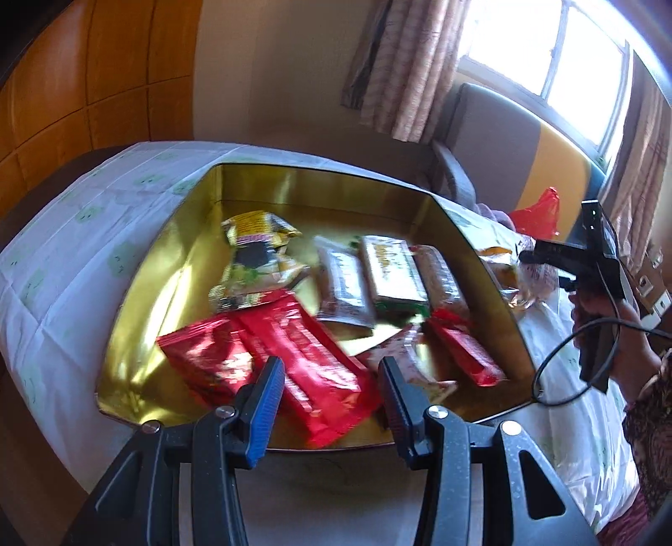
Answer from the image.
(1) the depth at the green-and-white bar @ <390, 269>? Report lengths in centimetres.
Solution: 22.9 cm.
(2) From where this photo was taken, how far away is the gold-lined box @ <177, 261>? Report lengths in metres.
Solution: 0.191 m.
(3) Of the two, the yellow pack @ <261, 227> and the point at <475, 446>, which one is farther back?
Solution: The yellow pack @ <261, 227>.
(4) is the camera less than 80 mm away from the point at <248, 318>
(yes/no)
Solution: No.
